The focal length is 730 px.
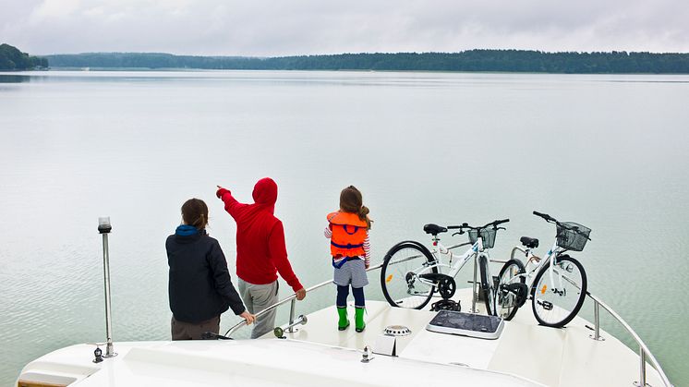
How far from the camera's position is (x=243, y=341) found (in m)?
3.16

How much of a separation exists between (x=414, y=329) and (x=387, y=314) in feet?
1.66

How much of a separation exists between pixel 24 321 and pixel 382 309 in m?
4.37

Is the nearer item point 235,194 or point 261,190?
point 261,190

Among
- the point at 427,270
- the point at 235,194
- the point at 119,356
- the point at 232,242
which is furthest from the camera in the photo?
the point at 235,194

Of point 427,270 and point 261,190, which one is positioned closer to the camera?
point 261,190

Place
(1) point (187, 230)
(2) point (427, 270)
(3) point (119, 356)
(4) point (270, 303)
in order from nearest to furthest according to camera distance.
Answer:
(3) point (119, 356) < (1) point (187, 230) < (4) point (270, 303) < (2) point (427, 270)

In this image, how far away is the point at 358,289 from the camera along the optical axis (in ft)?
18.6

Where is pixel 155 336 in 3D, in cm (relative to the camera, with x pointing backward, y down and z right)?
(-809, 158, -209)

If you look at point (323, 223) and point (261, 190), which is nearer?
point (261, 190)

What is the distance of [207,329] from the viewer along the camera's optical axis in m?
4.64

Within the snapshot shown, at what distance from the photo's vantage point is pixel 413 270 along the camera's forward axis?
6781mm

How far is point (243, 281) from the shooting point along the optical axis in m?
5.49

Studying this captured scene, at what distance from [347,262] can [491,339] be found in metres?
1.25

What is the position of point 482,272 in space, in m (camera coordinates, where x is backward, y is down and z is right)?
(-6.40, 0.69, 1.21)

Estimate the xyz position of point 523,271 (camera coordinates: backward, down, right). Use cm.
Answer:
(-633, 67, 155)

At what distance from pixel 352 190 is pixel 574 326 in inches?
93.6

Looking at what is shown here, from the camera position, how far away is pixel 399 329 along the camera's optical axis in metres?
5.95

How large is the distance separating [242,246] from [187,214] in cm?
96

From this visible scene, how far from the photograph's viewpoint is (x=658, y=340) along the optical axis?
7.93 m

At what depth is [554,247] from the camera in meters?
6.06

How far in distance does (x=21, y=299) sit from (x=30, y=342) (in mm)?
1439

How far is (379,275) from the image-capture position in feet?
32.7
